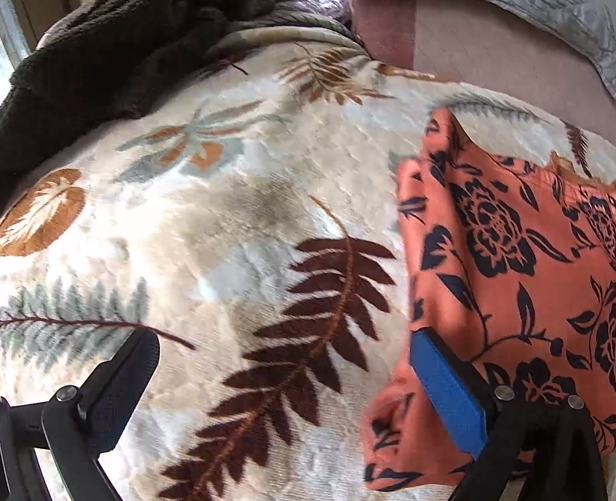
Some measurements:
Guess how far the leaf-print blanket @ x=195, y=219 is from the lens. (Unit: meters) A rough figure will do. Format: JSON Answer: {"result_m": 0.17}
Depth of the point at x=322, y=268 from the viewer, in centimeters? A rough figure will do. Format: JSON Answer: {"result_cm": 18}
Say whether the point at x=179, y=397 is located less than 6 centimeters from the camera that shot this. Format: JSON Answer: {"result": false}
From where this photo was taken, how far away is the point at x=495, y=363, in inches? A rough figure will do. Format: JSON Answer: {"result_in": 5}
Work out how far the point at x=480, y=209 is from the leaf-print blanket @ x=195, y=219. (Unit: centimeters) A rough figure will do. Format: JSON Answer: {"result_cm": 18}
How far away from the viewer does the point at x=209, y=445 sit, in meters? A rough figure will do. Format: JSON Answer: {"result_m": 0.11}
